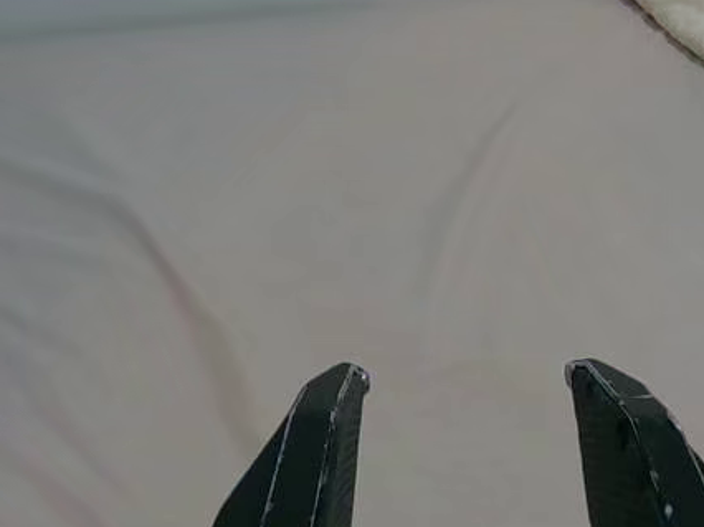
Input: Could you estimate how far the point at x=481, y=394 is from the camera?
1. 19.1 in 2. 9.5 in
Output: 1.
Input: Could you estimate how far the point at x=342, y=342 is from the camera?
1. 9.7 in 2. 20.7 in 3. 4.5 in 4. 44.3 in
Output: 2.
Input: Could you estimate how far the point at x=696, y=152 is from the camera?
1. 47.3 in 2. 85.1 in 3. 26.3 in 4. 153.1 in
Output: 3.
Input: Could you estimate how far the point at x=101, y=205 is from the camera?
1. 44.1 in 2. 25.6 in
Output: 2.
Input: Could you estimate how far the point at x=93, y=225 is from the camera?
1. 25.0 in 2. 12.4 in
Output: 1.
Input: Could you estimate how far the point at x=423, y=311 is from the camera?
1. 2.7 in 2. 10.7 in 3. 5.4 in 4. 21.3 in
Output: 4.
